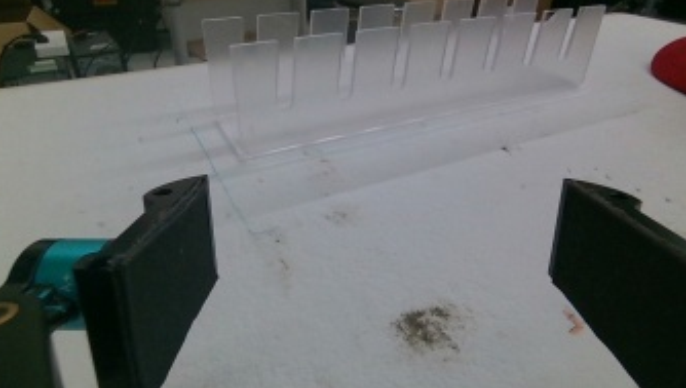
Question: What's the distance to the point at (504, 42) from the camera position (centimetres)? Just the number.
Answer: 31

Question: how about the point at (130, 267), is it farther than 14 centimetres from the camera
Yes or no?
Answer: No.

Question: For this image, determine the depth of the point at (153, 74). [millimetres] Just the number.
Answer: 389

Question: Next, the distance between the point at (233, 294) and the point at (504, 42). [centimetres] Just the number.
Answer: 25

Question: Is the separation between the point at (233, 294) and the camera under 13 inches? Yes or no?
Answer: Yes.

